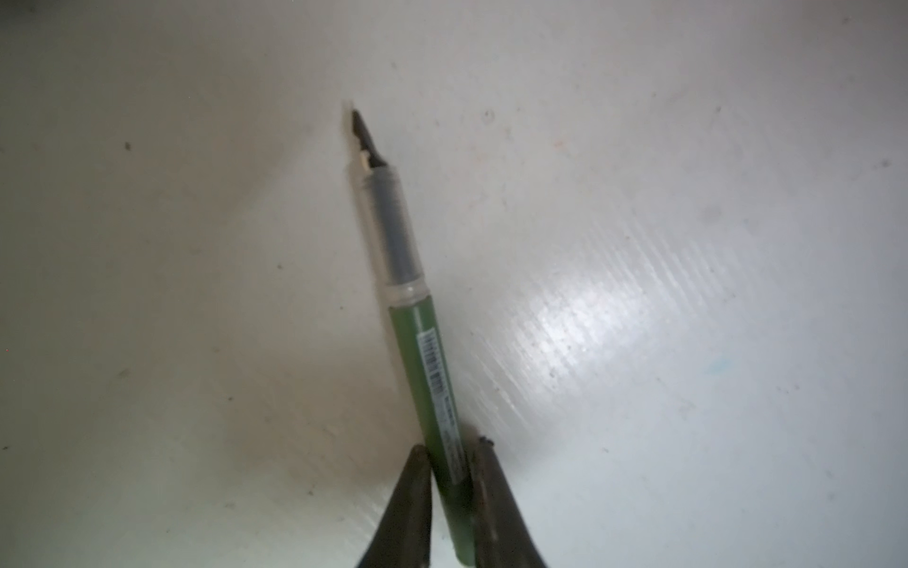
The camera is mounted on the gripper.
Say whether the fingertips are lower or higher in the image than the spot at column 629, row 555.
higher

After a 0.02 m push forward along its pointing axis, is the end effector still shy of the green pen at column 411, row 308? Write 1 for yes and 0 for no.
0

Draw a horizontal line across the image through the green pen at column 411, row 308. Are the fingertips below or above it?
below

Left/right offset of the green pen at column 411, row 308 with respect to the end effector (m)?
left by 0.010 m

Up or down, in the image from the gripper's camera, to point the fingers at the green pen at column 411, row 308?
up

